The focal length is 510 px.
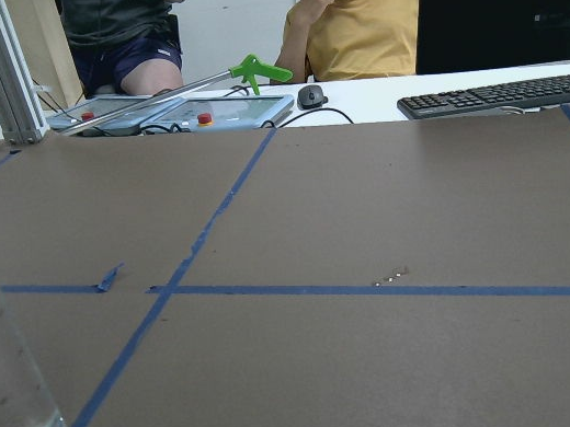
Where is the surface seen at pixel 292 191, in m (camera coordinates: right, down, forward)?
(0.008, -0.025, 0.557)

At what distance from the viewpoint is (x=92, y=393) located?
0.323 m

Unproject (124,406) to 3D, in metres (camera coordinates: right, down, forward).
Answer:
(-0.097, 0.117, 0.309)

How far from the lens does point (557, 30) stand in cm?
76.1

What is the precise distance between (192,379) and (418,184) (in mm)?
321

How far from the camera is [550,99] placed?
1.000 metres

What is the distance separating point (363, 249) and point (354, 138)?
0.928 feet

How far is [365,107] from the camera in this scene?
1.134m

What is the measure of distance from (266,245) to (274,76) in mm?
898

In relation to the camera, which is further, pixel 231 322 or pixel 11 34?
pixel 11 34

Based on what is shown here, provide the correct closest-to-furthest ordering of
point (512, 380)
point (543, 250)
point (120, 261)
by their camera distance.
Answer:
1. point (512, 380)
2. point (543, 250)
3. point (120, 261)

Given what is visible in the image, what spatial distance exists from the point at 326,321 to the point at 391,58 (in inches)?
50.60

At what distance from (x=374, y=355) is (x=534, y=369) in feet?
0.310

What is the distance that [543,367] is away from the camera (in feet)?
0.965

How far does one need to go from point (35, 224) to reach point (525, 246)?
49.0 centimetres

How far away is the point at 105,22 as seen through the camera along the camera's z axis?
5.661 feet

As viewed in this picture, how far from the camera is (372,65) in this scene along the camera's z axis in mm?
1486

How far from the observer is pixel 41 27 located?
140.7 centimetres

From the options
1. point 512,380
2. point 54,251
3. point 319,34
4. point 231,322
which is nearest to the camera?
point 512,380

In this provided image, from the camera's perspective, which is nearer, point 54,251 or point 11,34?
point 54,251

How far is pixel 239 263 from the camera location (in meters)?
0.437

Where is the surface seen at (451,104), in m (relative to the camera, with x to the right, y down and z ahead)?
(0.341, -0.224, 1.032)

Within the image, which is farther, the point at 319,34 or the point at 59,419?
the point at 319,34
